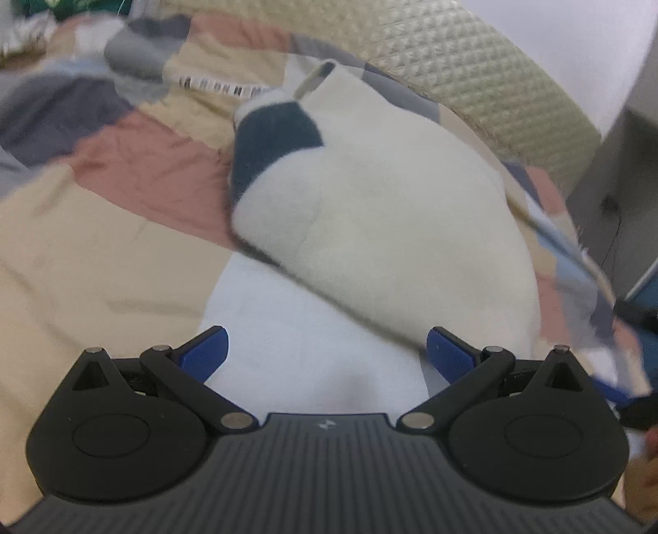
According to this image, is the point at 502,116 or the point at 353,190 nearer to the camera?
the point at 353,190

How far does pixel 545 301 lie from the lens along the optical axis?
0.42 metres

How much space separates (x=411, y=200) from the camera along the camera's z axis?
25.5 centimetres

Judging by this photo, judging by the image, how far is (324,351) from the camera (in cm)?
19.4

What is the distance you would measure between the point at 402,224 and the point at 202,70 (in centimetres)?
44.1

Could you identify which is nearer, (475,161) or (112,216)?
(112,216)

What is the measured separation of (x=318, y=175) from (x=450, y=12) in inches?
35.69

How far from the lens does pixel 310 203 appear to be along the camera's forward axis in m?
0.24

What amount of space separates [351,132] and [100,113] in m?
0.31

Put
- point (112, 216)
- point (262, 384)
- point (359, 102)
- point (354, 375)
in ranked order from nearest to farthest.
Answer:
point (262, 384), point (354, 375), point (112, 216), point (359, 102)

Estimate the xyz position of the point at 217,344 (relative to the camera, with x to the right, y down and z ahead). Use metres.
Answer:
(-0.049, 0.038, 0.125)

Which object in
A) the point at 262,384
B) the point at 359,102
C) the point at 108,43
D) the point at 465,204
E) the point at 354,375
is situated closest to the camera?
the point at 262,384

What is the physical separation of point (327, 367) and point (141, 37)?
68.0 centimetres

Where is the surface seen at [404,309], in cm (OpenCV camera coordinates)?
(5.4, 3.7, 21.7)

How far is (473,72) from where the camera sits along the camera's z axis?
0.79 metres

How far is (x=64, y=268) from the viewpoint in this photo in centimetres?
15.9

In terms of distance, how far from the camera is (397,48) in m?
0.77

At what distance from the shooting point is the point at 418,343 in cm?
21.5

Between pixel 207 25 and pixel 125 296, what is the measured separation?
0.62m

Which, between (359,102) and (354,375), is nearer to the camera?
(354,375)

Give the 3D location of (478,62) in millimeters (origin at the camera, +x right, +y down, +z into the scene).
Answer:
(484, -637, 765)

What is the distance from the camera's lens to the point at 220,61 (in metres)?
0.46

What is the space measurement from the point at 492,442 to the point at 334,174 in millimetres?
233
